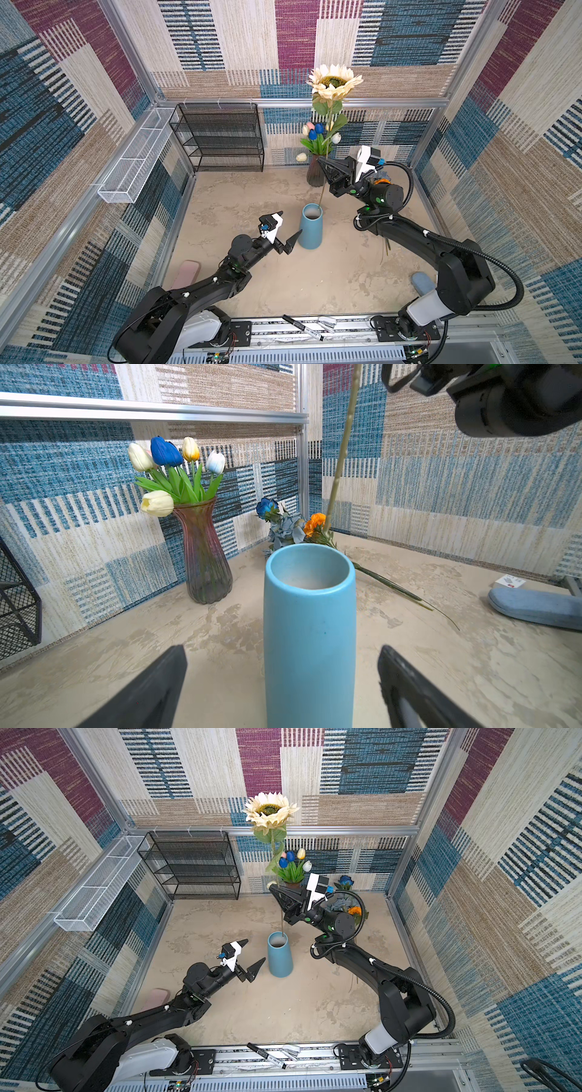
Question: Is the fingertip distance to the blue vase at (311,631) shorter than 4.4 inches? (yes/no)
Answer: yes

